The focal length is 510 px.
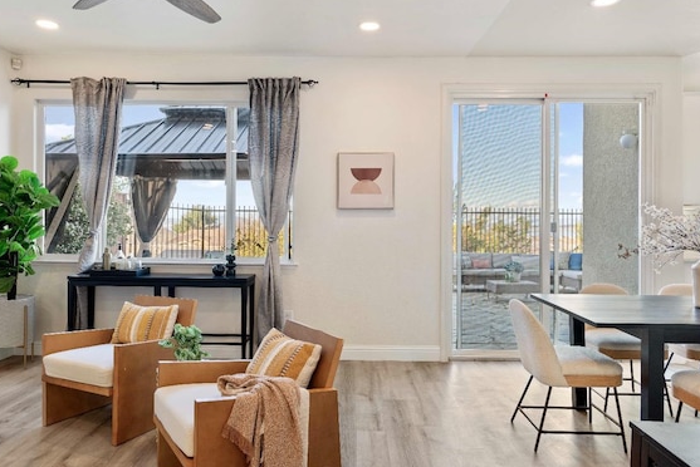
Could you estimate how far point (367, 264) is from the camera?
4.69m

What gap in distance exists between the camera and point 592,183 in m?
4.78

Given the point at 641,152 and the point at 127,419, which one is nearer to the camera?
the point at 127,419

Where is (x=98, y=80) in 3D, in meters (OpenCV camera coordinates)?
(-2.30, -1.40, 4.62)

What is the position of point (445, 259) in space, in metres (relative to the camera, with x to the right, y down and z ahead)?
(0.87, 0.23, 4.68)

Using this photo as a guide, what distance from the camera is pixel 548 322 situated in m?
4.76

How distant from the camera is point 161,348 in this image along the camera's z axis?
2988 millimetres

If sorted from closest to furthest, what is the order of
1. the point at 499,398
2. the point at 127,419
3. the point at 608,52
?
the point at 127,419 < the point at 499,398 < the point at 608,52

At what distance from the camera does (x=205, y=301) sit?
4.71 m

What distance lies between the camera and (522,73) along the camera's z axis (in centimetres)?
468

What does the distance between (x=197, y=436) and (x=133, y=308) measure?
1.68 m

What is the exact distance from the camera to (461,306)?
15.8 ft

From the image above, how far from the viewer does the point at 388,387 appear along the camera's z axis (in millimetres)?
3895

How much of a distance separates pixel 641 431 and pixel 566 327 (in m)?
4.00

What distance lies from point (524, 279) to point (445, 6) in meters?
2.56

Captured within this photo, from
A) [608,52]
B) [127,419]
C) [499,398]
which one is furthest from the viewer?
[608,52]

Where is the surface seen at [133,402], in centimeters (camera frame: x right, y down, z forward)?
(-122, 95, 289)

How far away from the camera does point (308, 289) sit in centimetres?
469

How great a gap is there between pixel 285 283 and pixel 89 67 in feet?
8.86

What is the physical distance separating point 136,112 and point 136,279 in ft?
5.31

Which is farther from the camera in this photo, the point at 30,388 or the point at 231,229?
the point at 231,229

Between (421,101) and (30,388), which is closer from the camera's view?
(30,388)

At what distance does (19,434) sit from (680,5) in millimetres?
5061
